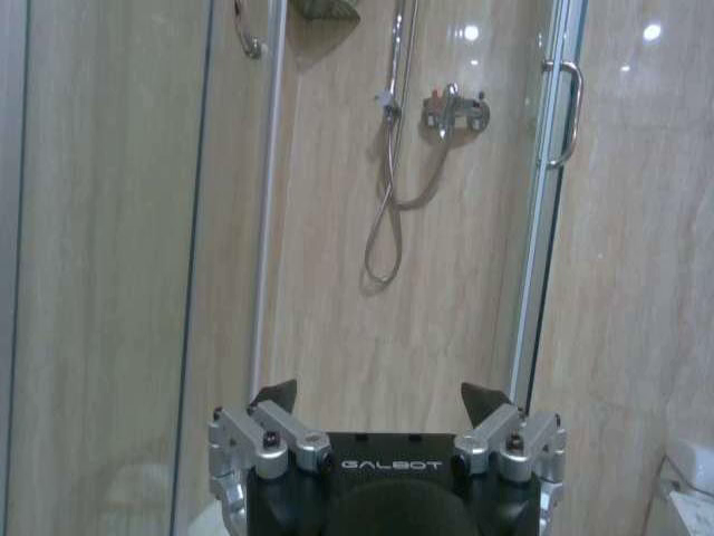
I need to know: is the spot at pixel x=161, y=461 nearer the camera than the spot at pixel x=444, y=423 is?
Yes

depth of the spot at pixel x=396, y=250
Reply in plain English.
The distance from the camera to the spot at pixel x=396, y=250 is 1.208 meters.

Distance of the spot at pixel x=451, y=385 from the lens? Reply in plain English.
Along the camera's viewing axis, the spot at pixel x=451, y=385 is 1.157 meters out.

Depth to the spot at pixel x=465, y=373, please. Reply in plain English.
The range from the camera to the spot at pixel x=465, y=373 is 1.145 meters.

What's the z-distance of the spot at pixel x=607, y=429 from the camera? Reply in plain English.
Judging by eye, the spot at pixel x=607, y=429 is 1.034 meters from the camera.

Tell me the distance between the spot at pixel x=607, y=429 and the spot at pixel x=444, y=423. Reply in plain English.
The spot at pixel x=607, y=429 and the spot at pixel x=444, y=423 sit about 0.457 meters from each other.

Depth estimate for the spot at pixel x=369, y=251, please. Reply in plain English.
The depth of the spot at pixel x=369, y=251 is 1.234 meters.

